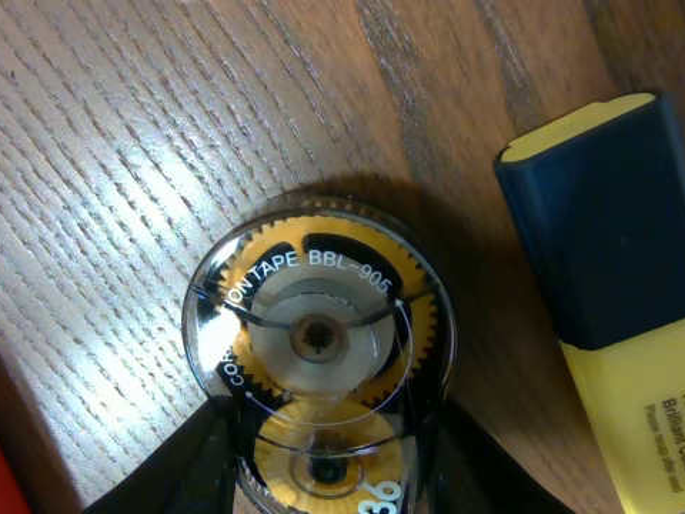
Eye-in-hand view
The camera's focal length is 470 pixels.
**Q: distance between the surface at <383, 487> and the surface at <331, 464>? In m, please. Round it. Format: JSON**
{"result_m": 0.01}

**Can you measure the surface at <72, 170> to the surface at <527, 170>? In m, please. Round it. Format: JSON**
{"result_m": 0.08}

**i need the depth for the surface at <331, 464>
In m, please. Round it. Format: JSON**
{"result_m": 0.08}

